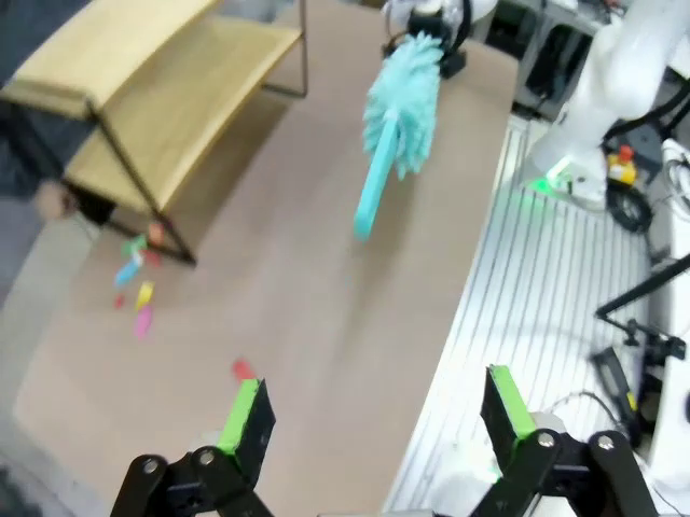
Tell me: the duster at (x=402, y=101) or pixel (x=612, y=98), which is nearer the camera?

the duster at (x=402, y=101)

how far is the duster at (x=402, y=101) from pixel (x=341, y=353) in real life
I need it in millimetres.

~346 mm

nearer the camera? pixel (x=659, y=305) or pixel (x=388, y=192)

pixel (x=388, y=192)

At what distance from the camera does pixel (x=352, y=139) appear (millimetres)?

~691 mm

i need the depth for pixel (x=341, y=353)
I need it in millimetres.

~545 mm

